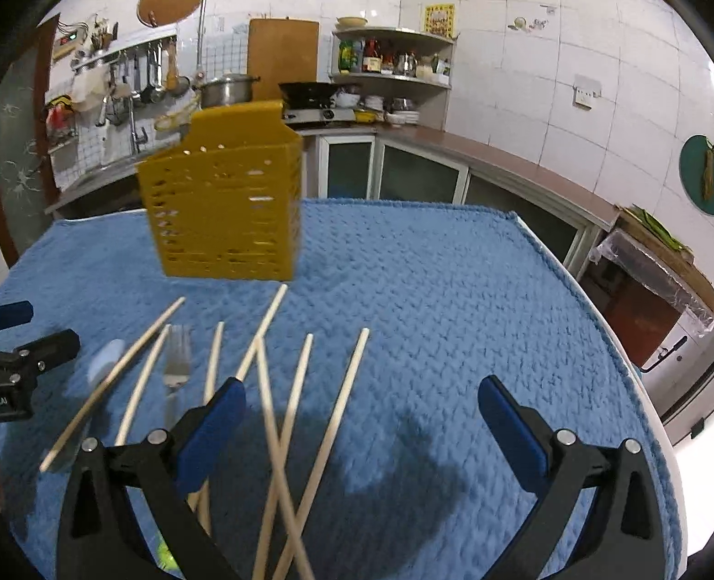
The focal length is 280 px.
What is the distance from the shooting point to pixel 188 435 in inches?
2.49

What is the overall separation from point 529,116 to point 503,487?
1.583 meters

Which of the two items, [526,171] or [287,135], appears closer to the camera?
[287,135]

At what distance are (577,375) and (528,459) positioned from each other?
0.209m

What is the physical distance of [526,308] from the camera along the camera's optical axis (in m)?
0.267

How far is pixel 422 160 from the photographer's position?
42.94 inches

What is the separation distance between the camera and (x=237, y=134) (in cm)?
24.3

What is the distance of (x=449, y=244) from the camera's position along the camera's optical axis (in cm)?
35.2

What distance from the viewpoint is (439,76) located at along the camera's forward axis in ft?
4.165

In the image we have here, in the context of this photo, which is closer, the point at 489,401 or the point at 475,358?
the point at 489,401

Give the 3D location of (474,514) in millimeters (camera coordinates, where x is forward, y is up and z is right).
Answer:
(116, -133, 70)

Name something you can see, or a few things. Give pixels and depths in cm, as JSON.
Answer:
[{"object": "blue quilted cloth", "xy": [451, 292], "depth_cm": 27.6}]

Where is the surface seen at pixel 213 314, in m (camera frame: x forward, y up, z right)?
(0.226, -0.021, -0.127)

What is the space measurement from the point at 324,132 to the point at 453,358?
1.173 m

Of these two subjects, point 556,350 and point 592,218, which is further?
point 592,218

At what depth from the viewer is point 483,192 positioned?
0.926m

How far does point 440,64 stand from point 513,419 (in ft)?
6.075

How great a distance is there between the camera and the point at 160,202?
209mm
